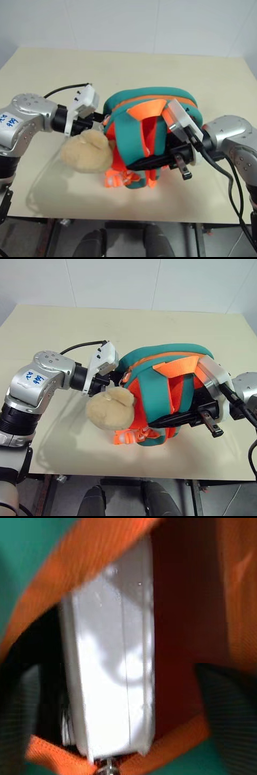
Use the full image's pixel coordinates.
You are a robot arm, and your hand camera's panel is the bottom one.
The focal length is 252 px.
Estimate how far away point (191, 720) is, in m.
0.096
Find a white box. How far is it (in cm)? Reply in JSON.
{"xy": [110, 658], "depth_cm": 8.3}
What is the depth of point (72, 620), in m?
0.077
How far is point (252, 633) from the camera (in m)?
0.076
